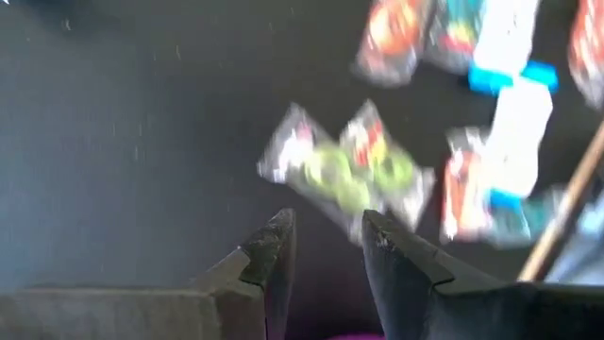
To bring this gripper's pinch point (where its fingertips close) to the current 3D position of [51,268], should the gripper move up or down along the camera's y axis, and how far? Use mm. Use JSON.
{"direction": "down", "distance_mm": 27}

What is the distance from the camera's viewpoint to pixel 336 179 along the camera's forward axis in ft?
0.58

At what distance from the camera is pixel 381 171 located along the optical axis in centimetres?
18.3

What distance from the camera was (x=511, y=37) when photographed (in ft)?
0.61

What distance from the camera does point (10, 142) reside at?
131 millimetres

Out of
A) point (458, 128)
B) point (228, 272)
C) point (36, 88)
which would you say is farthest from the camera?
point (458, 128)

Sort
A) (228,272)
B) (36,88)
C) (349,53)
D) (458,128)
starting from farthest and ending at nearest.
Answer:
(458,128) → (349,53) → (36,88) → (228,272)

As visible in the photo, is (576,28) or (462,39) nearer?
(462,39)

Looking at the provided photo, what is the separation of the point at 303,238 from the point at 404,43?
126 millimetres

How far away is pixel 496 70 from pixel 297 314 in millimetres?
197

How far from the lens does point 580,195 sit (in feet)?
0.81

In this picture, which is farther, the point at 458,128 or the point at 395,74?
the point at 458,128

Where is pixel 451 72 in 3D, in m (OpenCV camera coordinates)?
(0.091, -0.062, 0.187)

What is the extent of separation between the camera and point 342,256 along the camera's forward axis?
192 mm

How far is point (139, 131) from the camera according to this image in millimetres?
145

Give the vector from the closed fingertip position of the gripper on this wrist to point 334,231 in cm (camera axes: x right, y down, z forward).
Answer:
(0.8, 1.7, 7.7)

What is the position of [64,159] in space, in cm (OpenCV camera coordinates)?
(-10.9, -0.6, 13.8)

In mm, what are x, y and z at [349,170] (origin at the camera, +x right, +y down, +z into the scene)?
(27, -1, 178)

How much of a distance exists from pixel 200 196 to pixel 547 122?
244mm

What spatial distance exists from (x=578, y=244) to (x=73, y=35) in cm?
36.6

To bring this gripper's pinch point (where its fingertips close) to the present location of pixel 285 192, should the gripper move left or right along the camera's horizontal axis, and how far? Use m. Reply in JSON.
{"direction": "left", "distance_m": 0.021}

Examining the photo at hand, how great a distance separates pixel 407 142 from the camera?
188 mm

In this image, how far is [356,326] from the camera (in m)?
0.21

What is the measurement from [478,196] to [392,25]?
12.6cm

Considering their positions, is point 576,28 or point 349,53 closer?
point 349,53

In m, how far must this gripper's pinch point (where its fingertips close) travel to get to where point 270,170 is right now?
0.07

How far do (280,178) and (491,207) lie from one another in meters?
0.15
